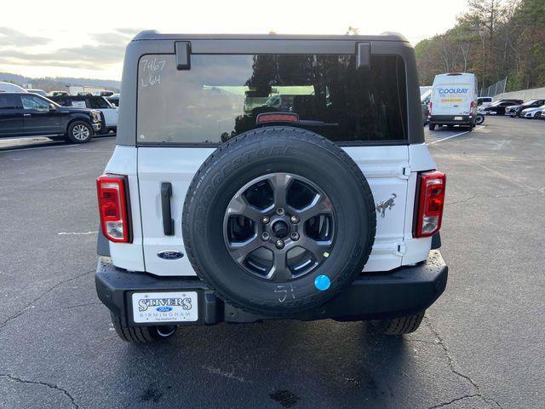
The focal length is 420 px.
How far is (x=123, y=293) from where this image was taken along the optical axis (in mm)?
2332

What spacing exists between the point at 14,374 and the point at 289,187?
2225 millimetres

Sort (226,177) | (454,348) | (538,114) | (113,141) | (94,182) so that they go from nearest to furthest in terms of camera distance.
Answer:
(226,177), (454,348), (94,182), (113,141), (538,114)

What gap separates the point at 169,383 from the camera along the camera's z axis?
265 centimetres

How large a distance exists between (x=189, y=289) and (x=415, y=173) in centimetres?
144

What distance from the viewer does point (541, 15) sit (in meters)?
55.1

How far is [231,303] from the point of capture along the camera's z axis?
2.17m

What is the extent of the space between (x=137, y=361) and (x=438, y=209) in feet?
7.26

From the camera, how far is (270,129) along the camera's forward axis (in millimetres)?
2094

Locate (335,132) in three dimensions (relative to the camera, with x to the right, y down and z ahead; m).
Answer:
(0.37, -0.42, 2.44)

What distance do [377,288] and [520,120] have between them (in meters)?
37.1

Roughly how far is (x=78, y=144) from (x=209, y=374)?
15347 mm

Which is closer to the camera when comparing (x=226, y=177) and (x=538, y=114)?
(x=226, y=177)

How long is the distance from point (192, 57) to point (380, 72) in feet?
3.53

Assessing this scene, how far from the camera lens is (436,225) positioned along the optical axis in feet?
8.27

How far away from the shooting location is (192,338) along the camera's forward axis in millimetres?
3146

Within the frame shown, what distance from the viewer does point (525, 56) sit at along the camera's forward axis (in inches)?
2295

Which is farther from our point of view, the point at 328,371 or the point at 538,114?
the point at 538,114

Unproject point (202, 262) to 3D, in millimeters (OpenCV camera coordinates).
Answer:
(-351, 292, 2100)

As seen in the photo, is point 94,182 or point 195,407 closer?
point 195,407

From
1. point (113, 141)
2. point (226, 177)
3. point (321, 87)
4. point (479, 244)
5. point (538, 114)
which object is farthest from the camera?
point (538, 114)

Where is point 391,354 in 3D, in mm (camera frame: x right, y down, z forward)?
(833, 1054, 2943)

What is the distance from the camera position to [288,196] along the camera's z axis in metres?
2.19
